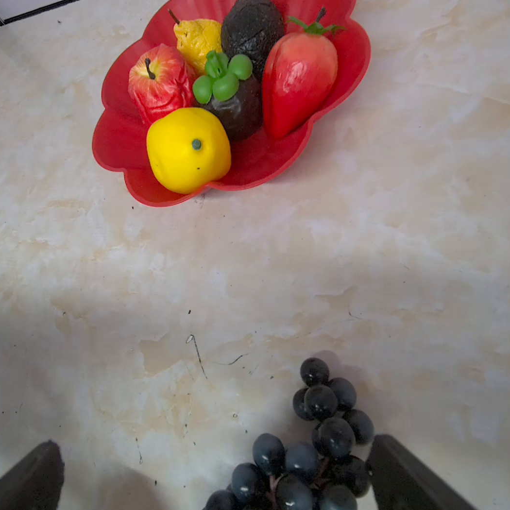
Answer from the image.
**Question:** After mirroring the image top-to-bottom, which would appear higher, the yellow lemon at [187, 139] or the avocado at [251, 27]?
**Answer:** The yellow lemon

**Question:** If you crop this photo a little at a time from the bottom edge, which of the yellow lemon or the avocado gets cut off first?
**Answer:** The yellow lemon

